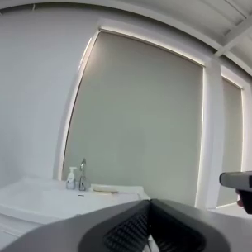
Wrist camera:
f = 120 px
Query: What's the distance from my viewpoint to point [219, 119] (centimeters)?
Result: ~134.0 cm
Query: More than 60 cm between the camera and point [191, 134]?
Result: yep
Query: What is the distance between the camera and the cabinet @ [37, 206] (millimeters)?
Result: ~623 mm
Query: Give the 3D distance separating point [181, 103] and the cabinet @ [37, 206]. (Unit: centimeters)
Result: ~169.6 cm
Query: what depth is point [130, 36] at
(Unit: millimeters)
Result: ~1495 mm
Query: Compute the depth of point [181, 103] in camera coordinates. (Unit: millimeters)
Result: ~1452 mm
